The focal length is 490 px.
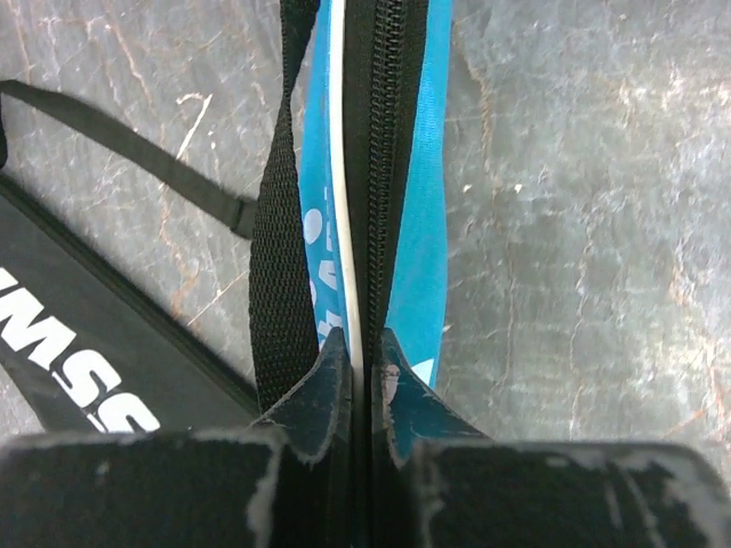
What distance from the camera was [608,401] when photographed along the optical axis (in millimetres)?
235

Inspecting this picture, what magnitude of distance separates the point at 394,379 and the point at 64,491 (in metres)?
0.073

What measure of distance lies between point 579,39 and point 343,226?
158 mm

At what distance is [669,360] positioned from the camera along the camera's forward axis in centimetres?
22.1

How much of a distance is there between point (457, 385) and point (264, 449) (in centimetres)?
24.0

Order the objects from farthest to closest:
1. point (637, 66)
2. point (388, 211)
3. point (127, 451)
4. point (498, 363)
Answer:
1. point (498, 363)
2. point (637, 66)
3. point (388, 211)
4. point (127, 451)

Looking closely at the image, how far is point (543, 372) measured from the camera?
0.244 meters

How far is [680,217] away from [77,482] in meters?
0.237

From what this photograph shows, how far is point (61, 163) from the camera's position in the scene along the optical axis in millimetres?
342

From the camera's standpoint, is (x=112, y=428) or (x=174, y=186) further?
(x=112, y=428)

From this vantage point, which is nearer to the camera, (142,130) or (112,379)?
(142,130)

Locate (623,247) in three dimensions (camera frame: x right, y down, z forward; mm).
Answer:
(115, -12, 219)

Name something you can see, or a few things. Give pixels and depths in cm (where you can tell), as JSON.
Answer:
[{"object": "strap", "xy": [279, 250]}, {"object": "zipper", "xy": [378, 172], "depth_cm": 12.2}]

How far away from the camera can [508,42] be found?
22.1 centimetres

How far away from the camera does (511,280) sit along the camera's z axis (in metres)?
0.241

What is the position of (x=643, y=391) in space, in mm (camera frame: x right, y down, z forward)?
(130, 55, 228)

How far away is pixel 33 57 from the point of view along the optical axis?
332 millimetres

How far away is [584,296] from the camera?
23.0 centimetres
